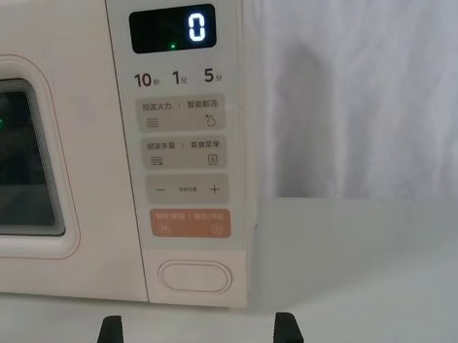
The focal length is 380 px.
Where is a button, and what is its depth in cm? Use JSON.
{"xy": [196, 276], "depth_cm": 29.5}
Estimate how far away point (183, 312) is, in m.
0.32
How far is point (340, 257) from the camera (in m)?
0.38
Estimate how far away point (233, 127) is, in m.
0.24
